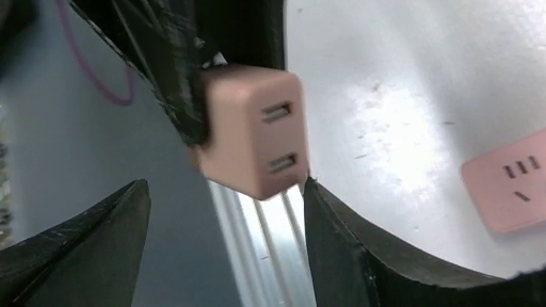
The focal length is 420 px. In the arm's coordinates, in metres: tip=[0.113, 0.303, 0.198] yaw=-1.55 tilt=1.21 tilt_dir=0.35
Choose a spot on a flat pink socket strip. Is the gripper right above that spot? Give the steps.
Flat pink socket strip: at (519, 192)
Where the gripper would land: (224, 188)
Error right in the image ≈ 0.068 m
Error up in the image ≈ 0.005 m
Image right, in the arm's axes = (cos(yaw), sin(yaw)) = (cos(-1.55), sin(-1.55)) = (0.021, -1.000)
Image up, in the arm's axes = (-sin(yaw), cos(yaw)) = (1.000, 0.021)
Move = error right × image right + error up × image up = 0.068 × (0.021, -1.000) + 0.005 × (1.000, 0.021) = (0.006, -0.068) m
Target = tip + move = (0.113, 0.303) + (0.006, -0.068) = (0.119, 0.235) m
Distance to move = √(0.006² + (-0.068)²) = 0.068 m
Lined up (within 0.02 m)? 0.068 ≥ 0.02, so no
